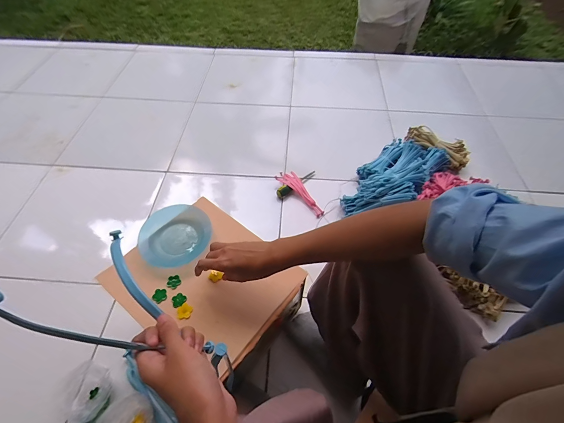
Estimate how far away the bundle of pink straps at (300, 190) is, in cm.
92.4
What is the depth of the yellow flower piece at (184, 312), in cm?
47.8
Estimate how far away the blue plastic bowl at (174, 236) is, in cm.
54.5
